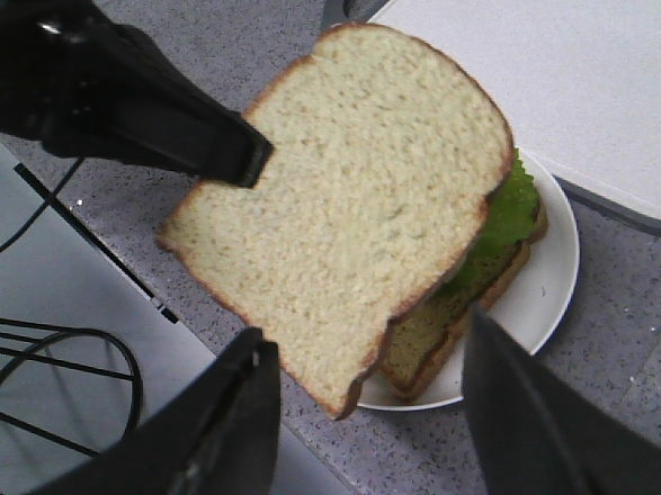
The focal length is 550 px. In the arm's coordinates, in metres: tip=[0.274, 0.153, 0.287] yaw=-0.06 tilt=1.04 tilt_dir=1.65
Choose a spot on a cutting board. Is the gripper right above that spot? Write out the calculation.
Cutting board: pixel (593, 50)
Spot straight below the gripper: below the picture
Error right in the picture ≈ 0.124 m
Error up in the picture ≈ 0.279 m
Picture right, in the arm's axes = (cos(yaw), sin(yaw)) = (cos(-0.06), sin(-0.06)) = (0.998, -0.060)
Picture up, in the arm's axes = (-sin(yaw), cos(yaw)) = (0.060, 0.998)
Move = error right × picture right + error up × picture up = 0.124 × (0.998, -0.060) + 0.279 × (0.060, 0.998) = (0.140, 0.271) m
Goal = tip + move = (0.274, 0.153) + (0.140, 0.271) = (0.414, 0.424) m
Distance to move = √(0.140² + 0.271²) = 0.305 m
Lined up (within 0.02 m)? 0.305 ≥ 0.02, so no
